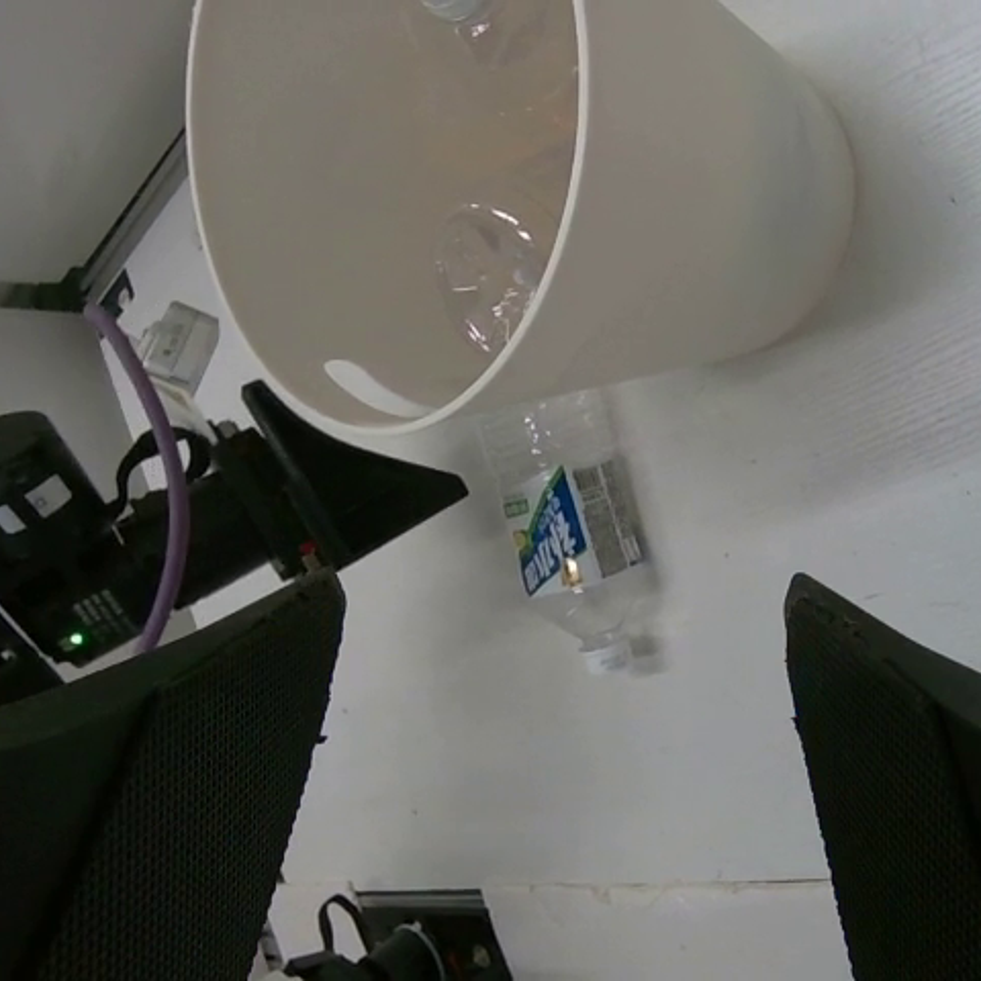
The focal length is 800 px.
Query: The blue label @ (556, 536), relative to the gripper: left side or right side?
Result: Left
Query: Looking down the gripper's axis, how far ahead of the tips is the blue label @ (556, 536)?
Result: Approximately 7.9 inches
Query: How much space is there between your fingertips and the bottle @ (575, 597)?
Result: Approximately 12.8 inches
